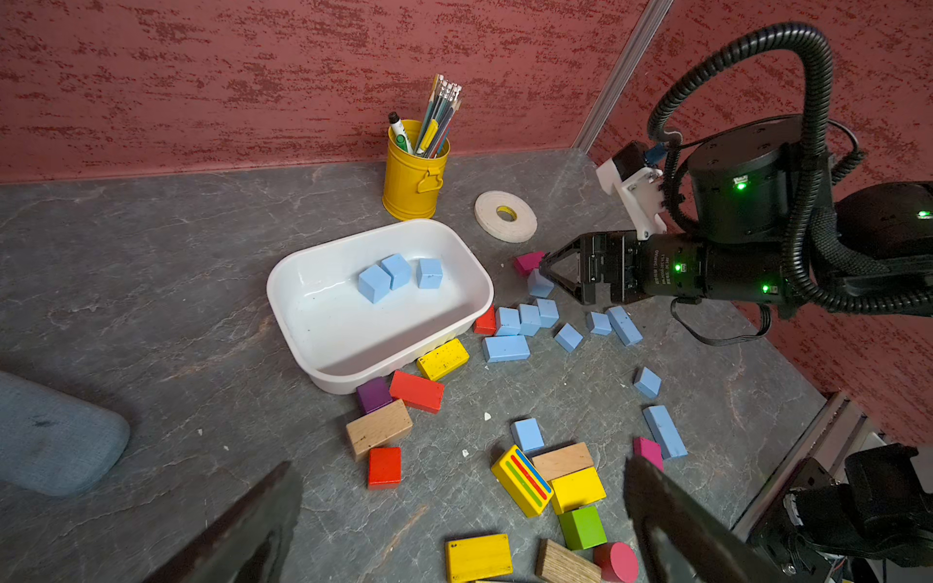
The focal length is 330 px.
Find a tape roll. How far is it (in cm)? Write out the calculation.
Position in the image: (513, 231)
Endpoints: (475, 201), (535, 231)
Apparent size = √((535 - 475)² + (231 - 201)²) = 67 px
Physical size ≈ 12.2 cm
Depth = focal length × physical size / apparent size = 330 × 12.2 / 67 = 60.1 cm
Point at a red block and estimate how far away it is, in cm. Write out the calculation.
Position in the image: (419, 391)
Endpoints: (391, 385), (441, 399)
Apparent size = √((441 - 391)² + (399 - 385)²) = 52 px
Physical size ≈ 5.9 cm
Depth = focal length × physical size / apparent size = 330 × 5.9 / 52 = 37.4 cm
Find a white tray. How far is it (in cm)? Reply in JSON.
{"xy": [351, 338], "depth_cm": 39.9}
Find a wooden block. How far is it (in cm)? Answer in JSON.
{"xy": [384, 426], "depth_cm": 32.6}
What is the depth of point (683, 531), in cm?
7.1
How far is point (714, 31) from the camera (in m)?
0.63
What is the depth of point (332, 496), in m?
0.31
